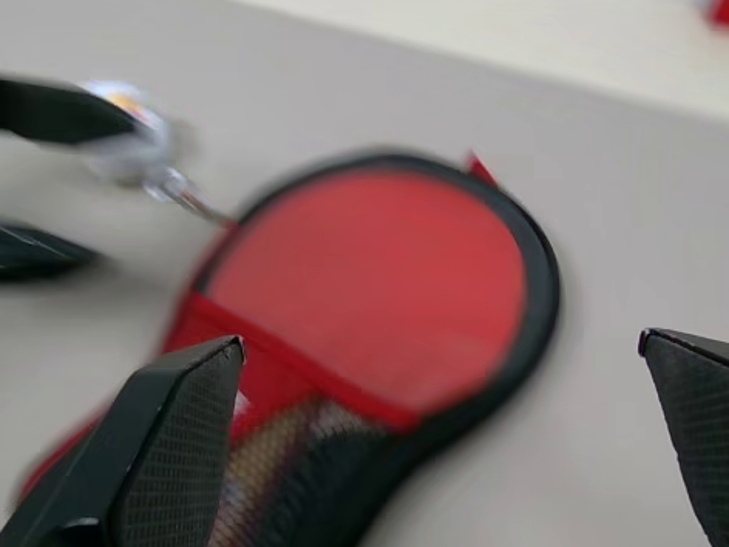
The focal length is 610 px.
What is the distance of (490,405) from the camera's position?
250mm

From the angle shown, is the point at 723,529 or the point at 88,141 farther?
the point at 88,141

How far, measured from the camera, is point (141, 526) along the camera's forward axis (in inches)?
2.49

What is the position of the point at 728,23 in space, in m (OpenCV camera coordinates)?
(0.328, -0.225, 0.544)

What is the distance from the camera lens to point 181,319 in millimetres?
280

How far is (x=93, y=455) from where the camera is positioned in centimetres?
6.5

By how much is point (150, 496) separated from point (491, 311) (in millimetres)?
231

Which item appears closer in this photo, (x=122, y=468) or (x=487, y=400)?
(x=122, y=468)

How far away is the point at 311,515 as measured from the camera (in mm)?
217

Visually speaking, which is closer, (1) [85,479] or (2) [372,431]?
(1) [85,479]

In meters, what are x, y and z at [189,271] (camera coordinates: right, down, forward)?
(-0.094, -0.001, 0.328)

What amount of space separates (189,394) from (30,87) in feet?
0.85

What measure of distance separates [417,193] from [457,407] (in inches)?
5.35

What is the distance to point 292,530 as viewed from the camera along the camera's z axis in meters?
0.21

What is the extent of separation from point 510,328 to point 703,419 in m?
0.19

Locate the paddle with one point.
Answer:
(269, 458)

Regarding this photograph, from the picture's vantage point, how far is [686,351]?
3.58 inches

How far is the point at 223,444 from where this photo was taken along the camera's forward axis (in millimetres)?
96
